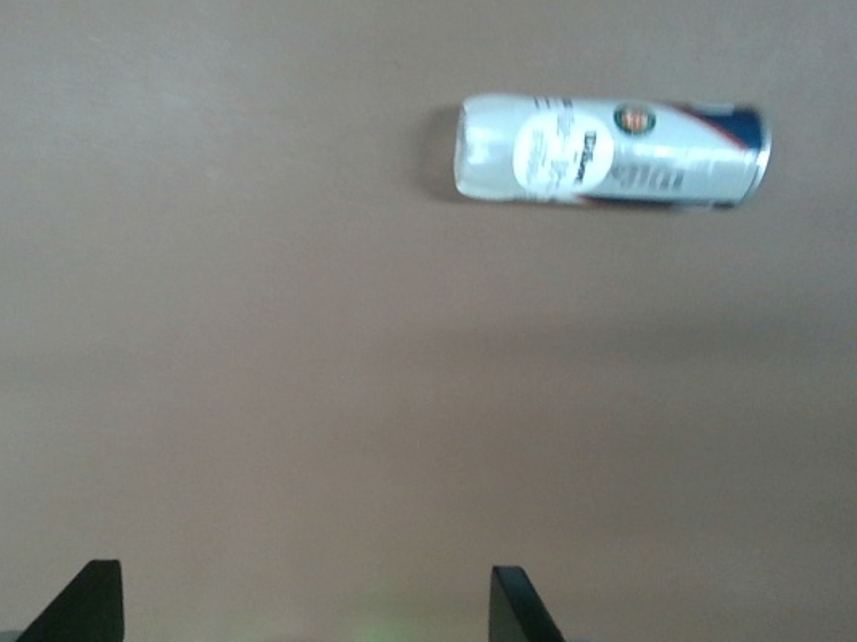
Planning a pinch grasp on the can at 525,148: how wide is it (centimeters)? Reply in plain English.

The can at 525,148 has a width of 7.2 cm.

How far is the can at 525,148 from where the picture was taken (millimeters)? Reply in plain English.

In camera coordinates, the can at 525,148 has a depth of 440 mm.

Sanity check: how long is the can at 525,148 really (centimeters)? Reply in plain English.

In real life, the can at 525,148 is about 21.9 cm long.

